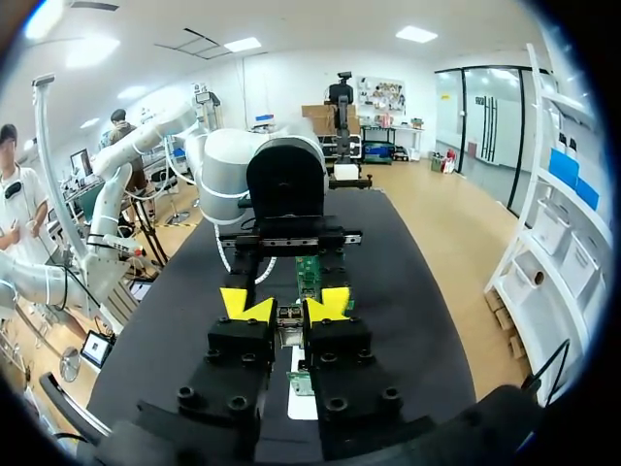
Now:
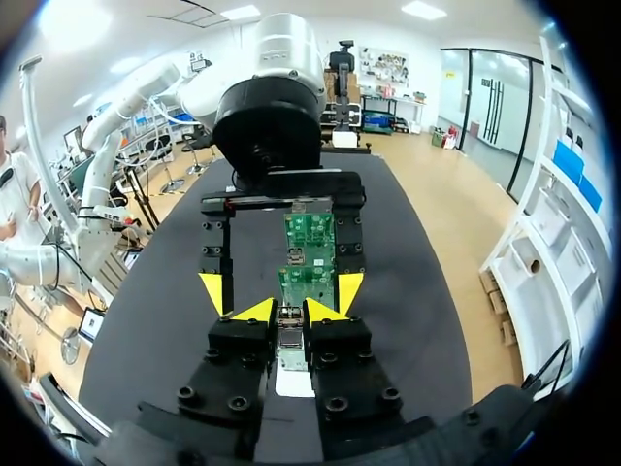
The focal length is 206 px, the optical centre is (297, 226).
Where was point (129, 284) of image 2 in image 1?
[141, 311]
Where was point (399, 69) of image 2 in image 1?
[396, 97]
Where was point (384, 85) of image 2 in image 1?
[382, 114]
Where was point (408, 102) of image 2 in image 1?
[406, 129]
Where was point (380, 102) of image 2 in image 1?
[380, 132]
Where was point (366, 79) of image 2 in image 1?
[365, 109]
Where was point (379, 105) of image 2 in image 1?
[379, 135]
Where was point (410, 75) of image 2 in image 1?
[407, 101]
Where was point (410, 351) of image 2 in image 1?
[413, 369]
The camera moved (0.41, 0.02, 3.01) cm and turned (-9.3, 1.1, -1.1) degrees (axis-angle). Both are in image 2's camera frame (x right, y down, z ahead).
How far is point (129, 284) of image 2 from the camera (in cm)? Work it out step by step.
In image 1: (141, 311)
Lens distortion: too large to triangulate
Depth ~ 33.5 cm
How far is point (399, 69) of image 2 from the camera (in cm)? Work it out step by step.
In image 1: (396, 97)
Lens distortion: too large to triangulate
Depth ~ 281.0 cm
